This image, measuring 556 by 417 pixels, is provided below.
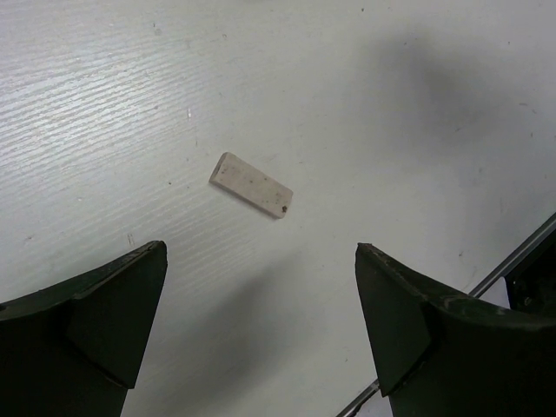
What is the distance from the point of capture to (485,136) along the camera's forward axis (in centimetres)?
33.9

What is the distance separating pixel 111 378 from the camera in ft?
0.330

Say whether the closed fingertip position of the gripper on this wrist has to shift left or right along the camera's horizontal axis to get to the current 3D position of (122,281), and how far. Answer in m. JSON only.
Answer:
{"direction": "left", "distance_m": 0.042}

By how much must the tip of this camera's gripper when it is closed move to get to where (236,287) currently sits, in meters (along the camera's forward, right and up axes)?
(0.077, -0.018, -0.033)

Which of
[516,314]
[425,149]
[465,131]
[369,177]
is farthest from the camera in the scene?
[465,131]

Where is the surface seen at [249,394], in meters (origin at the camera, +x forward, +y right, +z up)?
(0.235, -0.015, -0.127)

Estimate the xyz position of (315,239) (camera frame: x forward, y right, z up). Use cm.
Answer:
(25.4, 3.3, -2.0)

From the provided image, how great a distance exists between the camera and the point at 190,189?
0.210 meters

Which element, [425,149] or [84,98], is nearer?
[84,98]

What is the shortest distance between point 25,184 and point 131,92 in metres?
0.074

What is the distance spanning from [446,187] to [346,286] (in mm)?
142

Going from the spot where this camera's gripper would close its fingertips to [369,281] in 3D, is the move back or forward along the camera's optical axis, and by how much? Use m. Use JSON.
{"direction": "back", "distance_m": 0.021}

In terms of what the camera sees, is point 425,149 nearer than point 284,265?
No

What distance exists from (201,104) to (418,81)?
0.195m

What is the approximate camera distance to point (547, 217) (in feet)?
1.312

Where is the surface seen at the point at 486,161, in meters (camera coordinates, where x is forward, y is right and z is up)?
(0.343, 0.219, 0.051)

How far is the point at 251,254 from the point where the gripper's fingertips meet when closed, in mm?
82

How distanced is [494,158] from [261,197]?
273mm

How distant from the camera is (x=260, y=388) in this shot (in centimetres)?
23.9

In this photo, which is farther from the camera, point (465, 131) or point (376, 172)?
point (465, 131)

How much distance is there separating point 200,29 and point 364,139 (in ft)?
0.471

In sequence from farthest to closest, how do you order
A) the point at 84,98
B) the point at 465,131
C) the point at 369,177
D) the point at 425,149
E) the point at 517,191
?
the point at 517,191 > the point at 465,131 > the point at 425,149 > the point at 369,177 > the point at 84,98

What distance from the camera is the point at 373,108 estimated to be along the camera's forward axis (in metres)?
0.273

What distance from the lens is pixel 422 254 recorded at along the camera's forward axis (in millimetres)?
306

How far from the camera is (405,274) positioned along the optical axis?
103 millimetres

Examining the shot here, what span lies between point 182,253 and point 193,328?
4.9 cm

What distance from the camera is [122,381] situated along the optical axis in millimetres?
108
